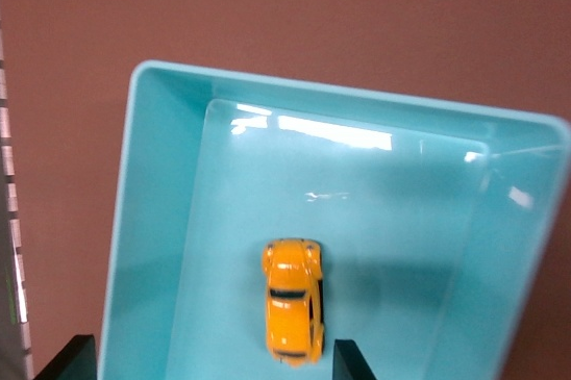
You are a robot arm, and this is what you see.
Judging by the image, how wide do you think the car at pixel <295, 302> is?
Probably around 4.5 cm.
